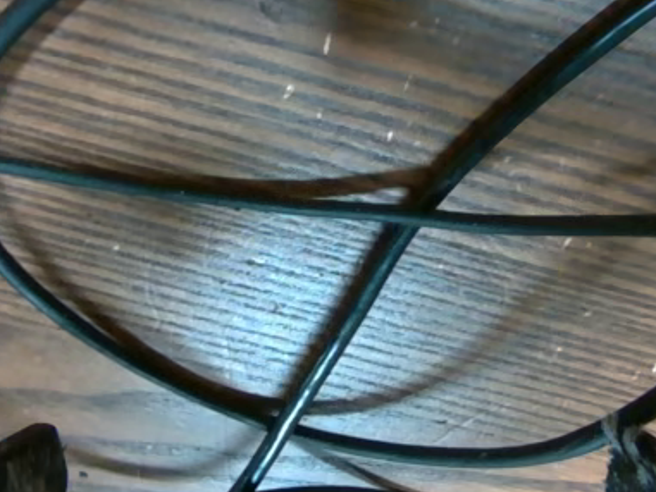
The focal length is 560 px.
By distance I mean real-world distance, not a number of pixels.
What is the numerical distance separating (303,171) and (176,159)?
0.025m

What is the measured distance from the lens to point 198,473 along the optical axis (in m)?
0.150

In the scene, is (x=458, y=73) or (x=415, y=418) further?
(x=415, y=418)

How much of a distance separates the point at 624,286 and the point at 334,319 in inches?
2.39

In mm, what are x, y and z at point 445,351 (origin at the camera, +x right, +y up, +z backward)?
(26, -24, -124)

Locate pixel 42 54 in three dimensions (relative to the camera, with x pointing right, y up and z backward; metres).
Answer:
(-0.053, 0.035, -0.105)

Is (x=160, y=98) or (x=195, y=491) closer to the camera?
(x=160, y=98)

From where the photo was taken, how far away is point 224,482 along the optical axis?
5.91 inches

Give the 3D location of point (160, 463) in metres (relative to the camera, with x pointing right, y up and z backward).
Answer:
(-0.045, -0.059, -0.149)

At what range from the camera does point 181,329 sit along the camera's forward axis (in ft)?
0.423

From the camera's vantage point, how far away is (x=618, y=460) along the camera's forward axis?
3.54 inches

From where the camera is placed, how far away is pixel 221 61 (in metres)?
0.102

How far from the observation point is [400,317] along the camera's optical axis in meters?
0.122

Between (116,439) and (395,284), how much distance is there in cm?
8.7

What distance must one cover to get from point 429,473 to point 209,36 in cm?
11.4

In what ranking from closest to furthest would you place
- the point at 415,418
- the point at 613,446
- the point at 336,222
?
the point at 613,446
the point at 336,222
the point at 415,418

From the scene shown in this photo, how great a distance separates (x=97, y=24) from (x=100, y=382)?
0.084 metres

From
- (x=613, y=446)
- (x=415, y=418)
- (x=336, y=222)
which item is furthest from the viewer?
(x=415, y=418)

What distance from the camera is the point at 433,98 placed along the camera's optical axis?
0.101 metres

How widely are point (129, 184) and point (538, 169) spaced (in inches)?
3.10

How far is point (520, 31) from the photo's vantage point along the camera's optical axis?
0.095 meters

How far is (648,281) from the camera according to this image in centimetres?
11.2
